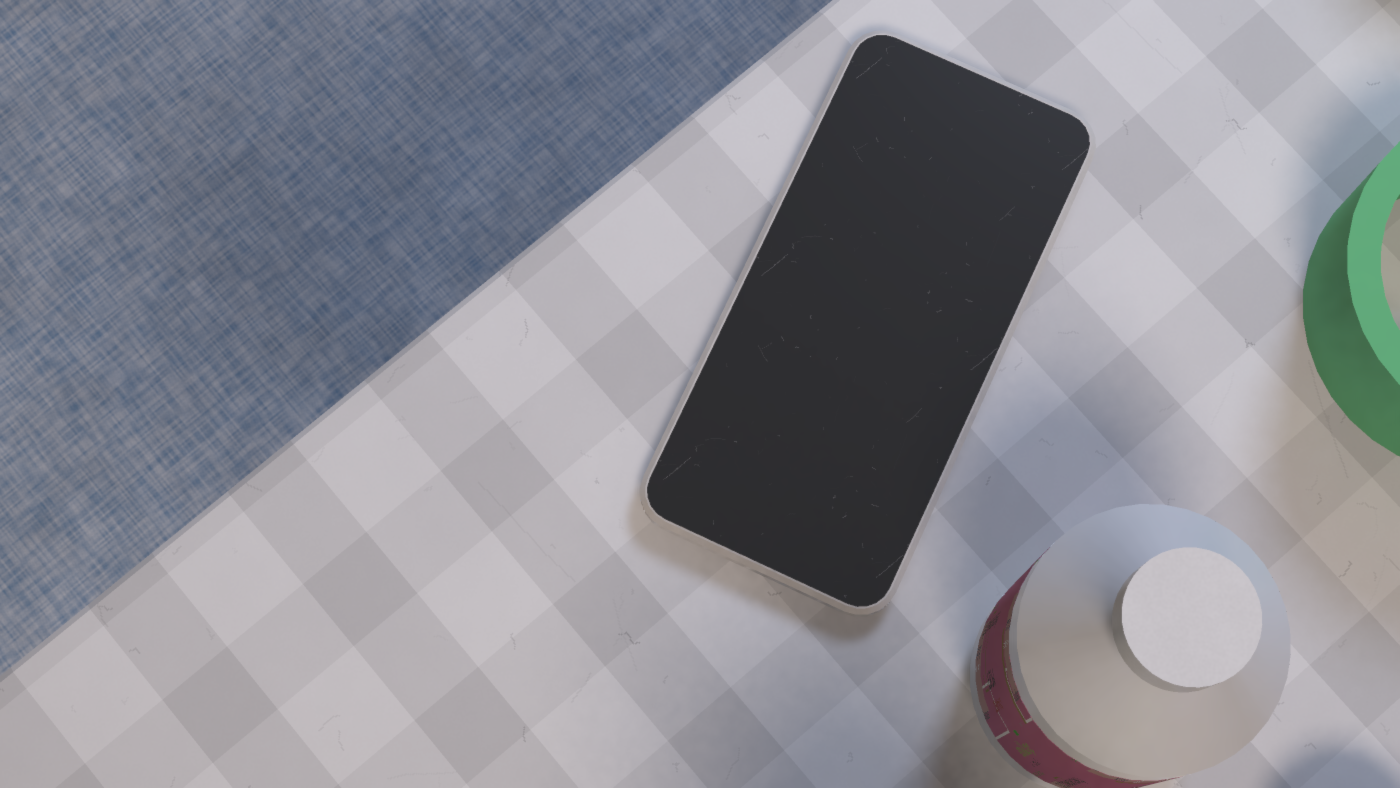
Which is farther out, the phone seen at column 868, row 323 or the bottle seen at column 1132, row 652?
phone
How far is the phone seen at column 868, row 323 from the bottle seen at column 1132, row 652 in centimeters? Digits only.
18.0
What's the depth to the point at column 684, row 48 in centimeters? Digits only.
155.9
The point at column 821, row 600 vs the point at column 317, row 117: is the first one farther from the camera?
no
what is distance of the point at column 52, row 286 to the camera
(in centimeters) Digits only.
152.7
